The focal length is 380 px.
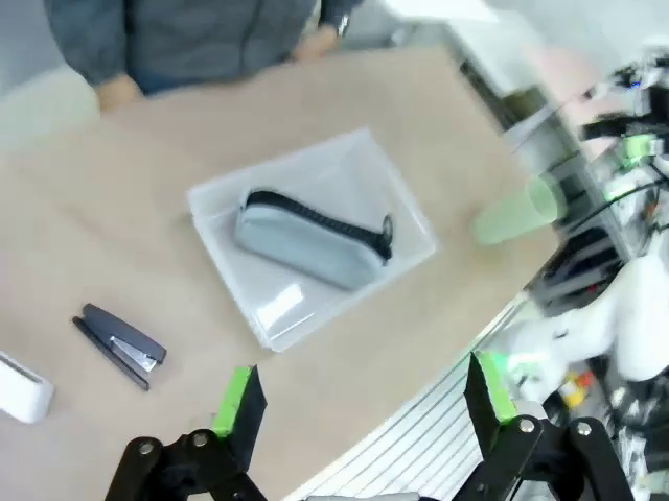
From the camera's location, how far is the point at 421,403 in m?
0.70

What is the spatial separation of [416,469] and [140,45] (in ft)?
2.89

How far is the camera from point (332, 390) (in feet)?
1.62

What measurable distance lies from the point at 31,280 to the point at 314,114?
1.695ft

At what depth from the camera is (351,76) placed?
0.71 metres

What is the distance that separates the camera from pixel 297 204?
0.46 metres

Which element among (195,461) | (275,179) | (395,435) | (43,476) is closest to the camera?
(195,461)

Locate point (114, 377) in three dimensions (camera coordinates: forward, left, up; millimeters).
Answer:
(384, 263, -145)

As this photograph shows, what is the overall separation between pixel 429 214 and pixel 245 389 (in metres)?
0.59

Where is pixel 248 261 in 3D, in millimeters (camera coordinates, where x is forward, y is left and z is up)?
(502, 116, -7)

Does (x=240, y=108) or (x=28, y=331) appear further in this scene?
(x=240, y=108)

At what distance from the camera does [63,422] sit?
33.6cm

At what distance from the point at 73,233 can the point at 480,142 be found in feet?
2.71

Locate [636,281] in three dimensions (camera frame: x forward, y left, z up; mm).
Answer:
(563, -579, -48)

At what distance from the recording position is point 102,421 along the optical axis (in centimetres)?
36.0

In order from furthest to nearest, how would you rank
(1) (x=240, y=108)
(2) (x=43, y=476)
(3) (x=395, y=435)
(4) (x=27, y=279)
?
(3) (x=395, y=435) → (1) (x=240, y=108) → (4) (x=27, y=279) → (2) (x=43, y=476)

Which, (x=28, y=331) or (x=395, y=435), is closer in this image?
(x=28, y=331)

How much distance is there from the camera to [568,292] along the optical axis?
1885 millimetres

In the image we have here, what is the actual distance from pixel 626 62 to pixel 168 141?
3744mm

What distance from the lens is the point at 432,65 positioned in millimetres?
847

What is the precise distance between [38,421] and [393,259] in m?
0.52

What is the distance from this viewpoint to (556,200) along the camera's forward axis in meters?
0.60

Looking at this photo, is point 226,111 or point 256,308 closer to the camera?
point 256,308
